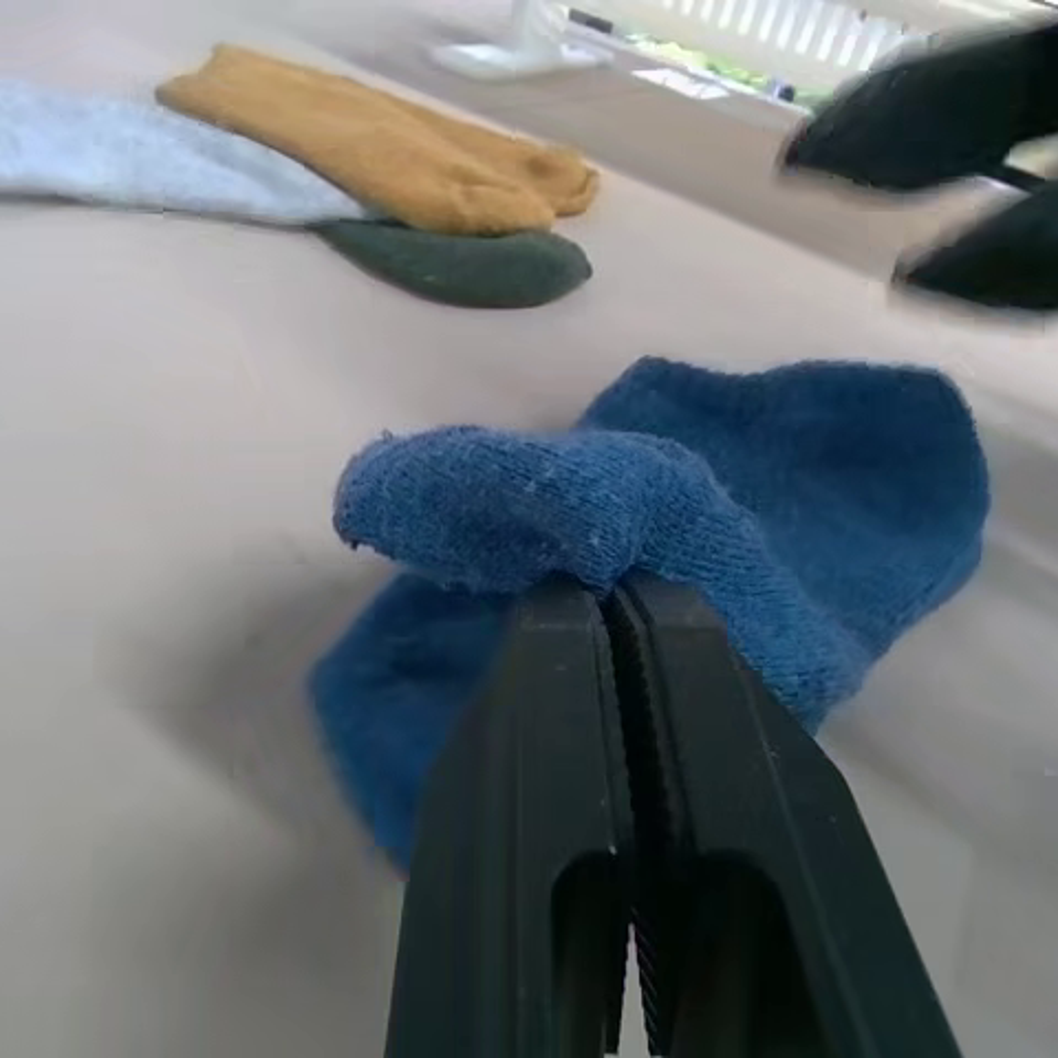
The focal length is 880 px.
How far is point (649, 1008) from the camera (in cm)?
6.7
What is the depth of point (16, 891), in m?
0.108
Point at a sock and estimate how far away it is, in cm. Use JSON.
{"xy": [444, 175], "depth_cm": 30.2}
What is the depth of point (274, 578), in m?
0.160
